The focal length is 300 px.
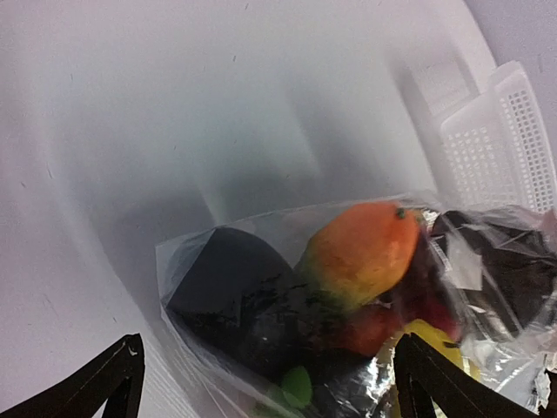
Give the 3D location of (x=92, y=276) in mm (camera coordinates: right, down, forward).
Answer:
(-118, 48, 169)

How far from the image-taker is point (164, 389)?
0.180 meters

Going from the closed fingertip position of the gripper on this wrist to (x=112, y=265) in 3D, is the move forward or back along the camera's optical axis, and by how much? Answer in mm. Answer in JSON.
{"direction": "forward", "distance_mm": 83}

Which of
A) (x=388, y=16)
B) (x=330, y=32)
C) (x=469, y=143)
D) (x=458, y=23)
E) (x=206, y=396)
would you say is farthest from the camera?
(x=458, y=23)

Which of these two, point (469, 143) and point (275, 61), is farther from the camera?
point (469, 143)

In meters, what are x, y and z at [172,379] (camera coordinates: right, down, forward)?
(-0.071, 0.128, 0.184)

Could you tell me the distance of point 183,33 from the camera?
0.685ft

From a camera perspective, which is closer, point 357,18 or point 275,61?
point 275,61

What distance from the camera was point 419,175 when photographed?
0.314 metres

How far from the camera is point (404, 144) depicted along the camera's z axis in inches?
12.08

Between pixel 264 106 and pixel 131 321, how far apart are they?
7.56 inches

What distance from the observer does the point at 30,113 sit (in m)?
0.156

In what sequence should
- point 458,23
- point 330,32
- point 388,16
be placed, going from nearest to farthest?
point 330,32 < point 388,16 < point 458,23

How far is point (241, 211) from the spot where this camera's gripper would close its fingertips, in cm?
13.6

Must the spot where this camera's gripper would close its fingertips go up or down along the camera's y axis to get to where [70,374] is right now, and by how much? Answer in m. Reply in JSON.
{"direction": "down", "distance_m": 0.067}

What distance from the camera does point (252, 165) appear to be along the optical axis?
22.6 cm

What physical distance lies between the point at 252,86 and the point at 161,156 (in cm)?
9.5

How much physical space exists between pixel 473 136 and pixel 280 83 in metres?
0.235

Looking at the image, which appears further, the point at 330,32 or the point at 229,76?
the point at 330,32

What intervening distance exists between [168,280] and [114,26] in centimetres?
20.1

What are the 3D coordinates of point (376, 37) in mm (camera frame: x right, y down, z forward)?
(130, -203, 310)

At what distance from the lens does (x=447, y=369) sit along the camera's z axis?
0.065 m

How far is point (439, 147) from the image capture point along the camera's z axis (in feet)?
1.119

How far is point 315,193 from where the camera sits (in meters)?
0.248

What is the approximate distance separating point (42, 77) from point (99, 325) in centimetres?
18.2

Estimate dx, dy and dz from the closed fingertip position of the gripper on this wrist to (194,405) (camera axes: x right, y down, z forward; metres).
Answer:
(-0.058, 0.102, 0.094)

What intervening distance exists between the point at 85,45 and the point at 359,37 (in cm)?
28.2
